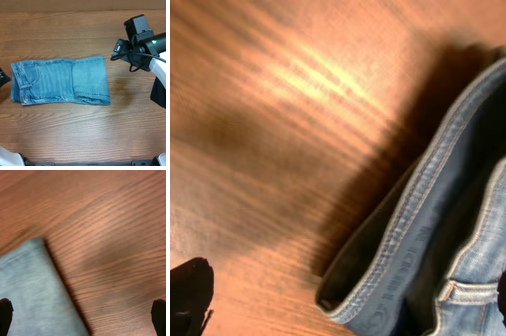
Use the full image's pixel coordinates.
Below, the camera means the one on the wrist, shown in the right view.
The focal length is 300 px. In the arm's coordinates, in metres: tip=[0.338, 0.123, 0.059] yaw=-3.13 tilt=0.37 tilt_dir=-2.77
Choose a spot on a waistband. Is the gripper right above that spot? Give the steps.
Waistband: pixel (450, 195)
Spot straight below the gripper: (310, 192)
Gap right in the image ≈ 0.064 m
Gap up in the image ≈ 0.002 m
Image right, in the arm's axes = (cos(yaw), sin(yaw)) = (cos(-3.13), sin(-3.13)) = (-1.000, -0.012)
Image up, in the arm's axes = (-sin(yaw), cos(yaw)) = (0.012, -1.000)
Move = gap right * image right + gap up * image up = 0.064 * (-1.000, -0.012) + 0.002 * (0.012, -1.000) = (-0.064, -0.003) m
New position = tip + move = (0.338, 0.123) + (-0.064, -0.003) = (0.274, 0.120) m
Distance to move = sqrt((-0.064)^2 + (-0.003)^2) = 0.064 m
Lined up (within 0.02 m)? 0.064 >= 0.02, so no
